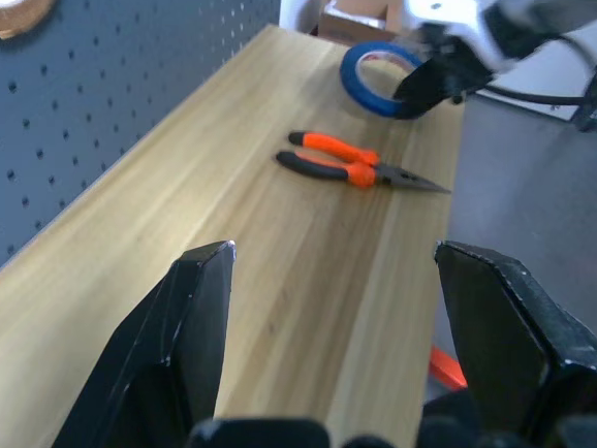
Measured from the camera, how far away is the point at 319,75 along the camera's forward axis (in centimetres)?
50.5

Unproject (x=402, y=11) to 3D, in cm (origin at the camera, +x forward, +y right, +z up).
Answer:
(37.6, 9.7, 19.9)

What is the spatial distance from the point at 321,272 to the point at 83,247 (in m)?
0.173

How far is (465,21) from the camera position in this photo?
1.111 ft

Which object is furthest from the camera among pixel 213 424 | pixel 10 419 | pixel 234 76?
pixel 234 76

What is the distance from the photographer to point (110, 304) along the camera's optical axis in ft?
0.877

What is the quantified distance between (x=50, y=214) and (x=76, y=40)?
124 mm

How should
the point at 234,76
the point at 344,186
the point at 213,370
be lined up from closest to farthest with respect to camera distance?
1. the point at 213,370
2. the point at 344,186
3. the point at 234,76

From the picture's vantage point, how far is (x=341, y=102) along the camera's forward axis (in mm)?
472

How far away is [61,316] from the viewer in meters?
0.257

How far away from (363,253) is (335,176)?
8.6 cm

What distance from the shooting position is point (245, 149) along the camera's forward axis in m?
0.392

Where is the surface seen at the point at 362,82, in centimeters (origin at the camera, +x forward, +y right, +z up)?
(47.3, 7.4, 16.6)

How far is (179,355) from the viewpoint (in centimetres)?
6.6

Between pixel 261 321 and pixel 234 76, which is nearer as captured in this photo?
pixel 261 321

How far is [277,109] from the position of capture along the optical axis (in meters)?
0.443

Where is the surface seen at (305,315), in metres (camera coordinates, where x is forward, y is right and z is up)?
(0.283, 0.005, -0.063)

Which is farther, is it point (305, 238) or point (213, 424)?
point (305, 238)

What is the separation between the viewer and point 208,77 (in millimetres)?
459

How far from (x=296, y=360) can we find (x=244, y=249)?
9.6 centimetres

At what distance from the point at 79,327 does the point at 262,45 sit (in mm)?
421

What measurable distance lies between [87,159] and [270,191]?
148mm

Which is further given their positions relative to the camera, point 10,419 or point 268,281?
point 268,281
